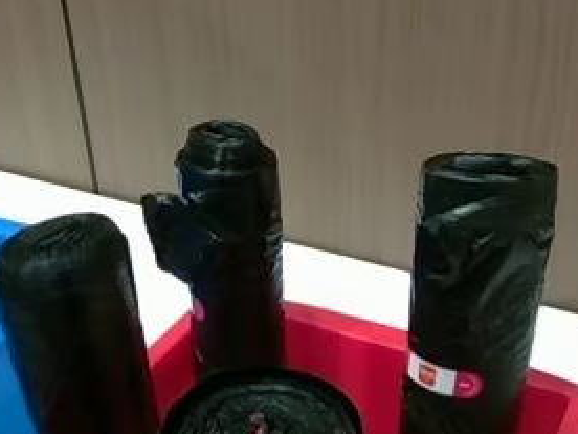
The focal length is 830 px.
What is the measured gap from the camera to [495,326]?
28.1 centimetres

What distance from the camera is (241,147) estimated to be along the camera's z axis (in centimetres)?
31.1

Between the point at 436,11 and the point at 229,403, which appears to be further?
the point at 436,11

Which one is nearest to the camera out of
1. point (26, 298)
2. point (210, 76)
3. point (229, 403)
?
point (229, 403)

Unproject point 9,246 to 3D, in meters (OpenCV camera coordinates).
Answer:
(-0.083, 0.009, 0.244)

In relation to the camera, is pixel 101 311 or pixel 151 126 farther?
pixel 151 126

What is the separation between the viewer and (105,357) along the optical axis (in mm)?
246

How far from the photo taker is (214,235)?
1.031ft

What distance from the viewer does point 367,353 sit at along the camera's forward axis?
356 millimetres

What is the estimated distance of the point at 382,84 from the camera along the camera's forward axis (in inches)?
19.20

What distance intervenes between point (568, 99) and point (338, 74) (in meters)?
0.13

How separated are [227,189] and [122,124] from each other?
1.019 feet

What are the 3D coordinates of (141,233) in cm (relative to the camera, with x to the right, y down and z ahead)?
(-10.5, 1.3, 58.8)

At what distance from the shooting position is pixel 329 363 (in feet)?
1.21

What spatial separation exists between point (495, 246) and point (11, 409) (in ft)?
0.80

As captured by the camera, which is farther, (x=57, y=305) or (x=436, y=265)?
(x=436, y=265)

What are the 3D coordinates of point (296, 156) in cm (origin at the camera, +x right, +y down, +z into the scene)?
(0.5, -3.8, 54.1)

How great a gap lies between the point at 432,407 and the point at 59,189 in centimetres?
44.0

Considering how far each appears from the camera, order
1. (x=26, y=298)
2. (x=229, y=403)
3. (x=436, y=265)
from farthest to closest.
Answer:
1. (x=436, y=265)
2. (x=26, y=298)
3. (x=229, y=403)

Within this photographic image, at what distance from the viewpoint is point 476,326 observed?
281 millimetres

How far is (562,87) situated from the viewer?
1.437ft

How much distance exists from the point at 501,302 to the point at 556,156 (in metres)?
0.20

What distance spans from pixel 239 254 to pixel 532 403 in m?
0.13
